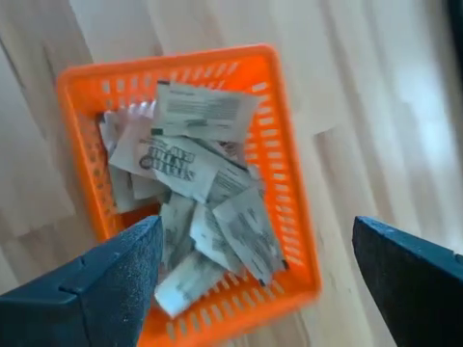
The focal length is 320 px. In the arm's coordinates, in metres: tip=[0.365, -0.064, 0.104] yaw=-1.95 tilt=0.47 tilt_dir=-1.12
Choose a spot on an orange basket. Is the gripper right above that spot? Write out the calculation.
Orange basket: pixel (99, 87)
Where the gripper would land: (203, 203)
Error right in the image ≈ -0.058 m
Error up in the image ≈ 0.062 m
Image right, in the arm's axes = (cos(yaw), sin(yaw)) = (cos(-1.95), sin(-1.95)) = (-0.370, -0.929)
Image up, in the arm's axes = (-sin(yaw), cos(yaw)) = (0.929, -0.370)
Move = error right × image right + error up × image up = -0.058 × (-0.370, -0.929) + 0.062 × (0.929, -0.370) = (0.079, 0.031) m
Target = tip + move = (0.365, -0.064) + (0.079, 0.031) = (0.444, -0.033) m
Distance to move = √(0.079² + 0.031²) = 0.085 m
Lined up (within 0.02 m)? 0.085 ≥ 0.02, so no
